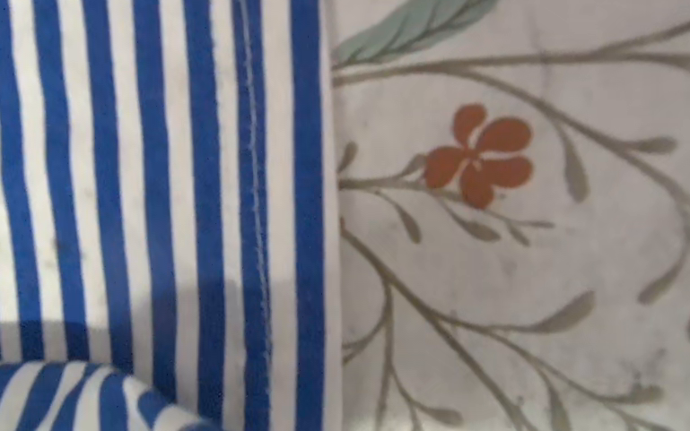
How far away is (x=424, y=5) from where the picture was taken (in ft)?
0.311

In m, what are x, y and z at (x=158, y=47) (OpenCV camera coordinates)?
(-0.031, -0.026, 0.094)

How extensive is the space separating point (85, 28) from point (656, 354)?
0.106 meters

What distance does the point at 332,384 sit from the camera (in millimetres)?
112

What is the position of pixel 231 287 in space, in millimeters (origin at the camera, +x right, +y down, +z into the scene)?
(-21, 12, 106)

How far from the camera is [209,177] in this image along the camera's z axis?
0.101 metres

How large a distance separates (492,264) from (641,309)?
0.076 feet

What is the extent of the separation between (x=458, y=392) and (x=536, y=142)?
43 millimetres

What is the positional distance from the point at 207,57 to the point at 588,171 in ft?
0.202

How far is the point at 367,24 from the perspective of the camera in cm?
9.6

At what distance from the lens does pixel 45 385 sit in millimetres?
108

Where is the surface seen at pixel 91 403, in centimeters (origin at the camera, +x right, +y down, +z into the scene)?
(-4.7, 3.2, 10.7)

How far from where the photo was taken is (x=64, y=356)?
0.360ft

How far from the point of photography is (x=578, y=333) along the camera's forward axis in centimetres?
11.0

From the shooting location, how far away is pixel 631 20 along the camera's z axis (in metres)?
0.096

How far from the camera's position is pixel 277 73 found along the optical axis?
0.313 ft

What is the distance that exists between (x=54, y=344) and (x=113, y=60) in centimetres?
5.3
